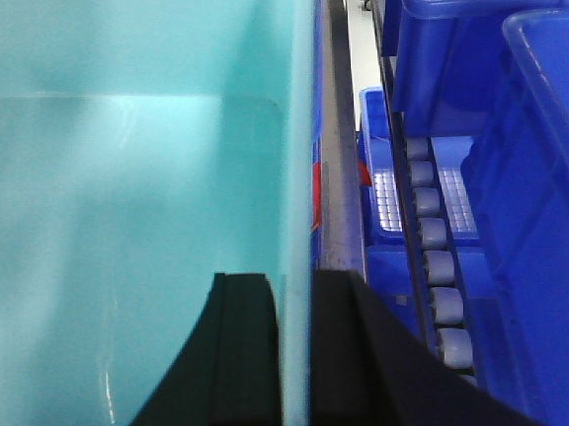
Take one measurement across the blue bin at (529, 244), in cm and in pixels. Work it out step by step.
True size ≈ 28.3 cm
Edge pixels: (529, 12), (529, 397)
Apparent size = 397 - 12 = 385 px
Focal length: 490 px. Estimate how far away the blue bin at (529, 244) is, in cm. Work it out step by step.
Distance = focal length × true size / apparent size = 490 × 28.3 / 385 = 36.0 cm
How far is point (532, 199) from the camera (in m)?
0.336
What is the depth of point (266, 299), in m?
0.104
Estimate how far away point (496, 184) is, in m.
0.413
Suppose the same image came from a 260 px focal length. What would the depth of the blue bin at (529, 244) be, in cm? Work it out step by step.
Distance = focal length × true size / apparent size = 260 × 28.3 / 385 = 19.1 cm
